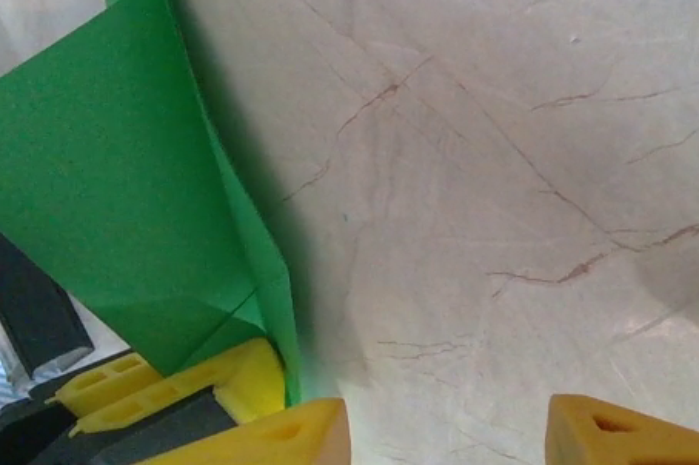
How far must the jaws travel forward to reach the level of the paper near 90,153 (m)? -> 0.089 m
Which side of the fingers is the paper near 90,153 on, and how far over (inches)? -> 3.9 in to the left
